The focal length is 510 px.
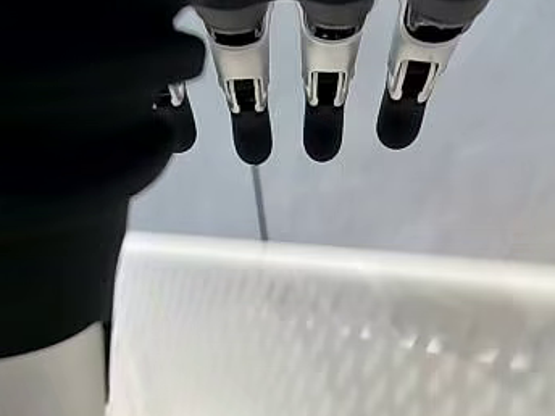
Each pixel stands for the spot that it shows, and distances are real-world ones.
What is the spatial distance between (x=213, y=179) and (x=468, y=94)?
29.9 centimetres

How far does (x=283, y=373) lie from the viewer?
266 millimetres

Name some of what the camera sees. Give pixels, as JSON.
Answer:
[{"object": "basket wall", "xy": [515, 389]}]

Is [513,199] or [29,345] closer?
[29,345]

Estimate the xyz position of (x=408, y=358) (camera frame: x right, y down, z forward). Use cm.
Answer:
(5.7, 6.6, 21.5)

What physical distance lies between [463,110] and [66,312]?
386mm

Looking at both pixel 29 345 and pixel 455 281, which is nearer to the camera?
pixel 29 345

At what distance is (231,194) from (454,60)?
275mm

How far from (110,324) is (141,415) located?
279 millimetres

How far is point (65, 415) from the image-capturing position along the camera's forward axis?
0.069 metres

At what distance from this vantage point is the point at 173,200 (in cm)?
64.7

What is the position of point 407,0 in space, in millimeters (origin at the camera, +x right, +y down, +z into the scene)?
(25, -40, 106)

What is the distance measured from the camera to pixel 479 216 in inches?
15.73

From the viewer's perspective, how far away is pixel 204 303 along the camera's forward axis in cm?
29.6

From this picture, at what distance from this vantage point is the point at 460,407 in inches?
7.93

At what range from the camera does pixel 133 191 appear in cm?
6.1

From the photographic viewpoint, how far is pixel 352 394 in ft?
0.778

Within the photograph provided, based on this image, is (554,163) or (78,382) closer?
(78,382)
